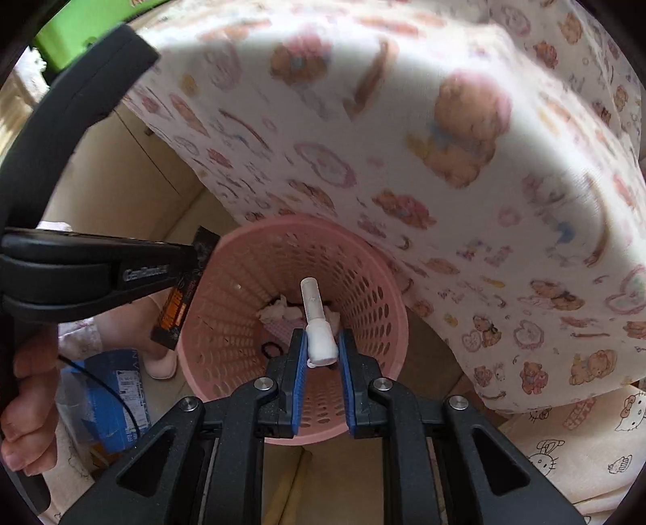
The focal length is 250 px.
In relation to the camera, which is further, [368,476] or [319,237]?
[368,476]

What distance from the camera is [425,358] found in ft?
1.37

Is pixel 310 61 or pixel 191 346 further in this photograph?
pixel 191 346

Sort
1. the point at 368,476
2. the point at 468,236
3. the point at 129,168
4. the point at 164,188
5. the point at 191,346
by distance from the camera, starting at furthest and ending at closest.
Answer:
the point at 164,188, the point at 368,476, the point at 129,168, the point at 191,346, the point at 468,236

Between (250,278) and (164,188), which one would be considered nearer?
(250,278)

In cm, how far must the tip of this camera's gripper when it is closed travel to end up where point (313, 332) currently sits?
0.9

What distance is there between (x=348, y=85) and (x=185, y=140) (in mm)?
191

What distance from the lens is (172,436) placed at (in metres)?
0.05

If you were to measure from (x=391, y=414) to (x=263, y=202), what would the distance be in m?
0.27

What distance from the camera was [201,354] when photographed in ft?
0.83

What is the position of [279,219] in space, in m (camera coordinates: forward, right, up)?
(0.268, -0.048, 0.059)

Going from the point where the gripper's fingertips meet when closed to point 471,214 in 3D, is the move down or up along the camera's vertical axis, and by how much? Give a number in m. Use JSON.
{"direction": "up", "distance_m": 0.059}

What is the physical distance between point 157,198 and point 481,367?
0.60 meters

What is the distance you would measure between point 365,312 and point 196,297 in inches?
8.59

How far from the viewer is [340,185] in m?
0.13

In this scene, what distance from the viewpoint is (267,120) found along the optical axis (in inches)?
3.82

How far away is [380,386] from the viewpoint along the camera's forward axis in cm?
7.5

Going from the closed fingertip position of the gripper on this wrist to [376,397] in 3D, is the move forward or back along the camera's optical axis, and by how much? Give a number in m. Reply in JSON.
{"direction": "back", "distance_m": 0.056}

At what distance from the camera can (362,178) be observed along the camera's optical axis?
10.8cm

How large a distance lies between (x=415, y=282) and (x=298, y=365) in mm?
209

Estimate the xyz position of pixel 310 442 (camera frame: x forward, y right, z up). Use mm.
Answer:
(198, -12, -164)

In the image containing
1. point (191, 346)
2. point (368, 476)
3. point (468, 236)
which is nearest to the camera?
point (468, 236)

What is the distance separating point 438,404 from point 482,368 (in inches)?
7.53

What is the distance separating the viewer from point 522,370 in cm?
15.8

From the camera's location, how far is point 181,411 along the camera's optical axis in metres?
0.06

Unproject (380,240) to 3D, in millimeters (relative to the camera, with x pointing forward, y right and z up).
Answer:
(196, 47, 26)

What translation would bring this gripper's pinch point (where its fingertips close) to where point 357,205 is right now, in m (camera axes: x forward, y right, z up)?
(0.014, 0.020, 0.076)
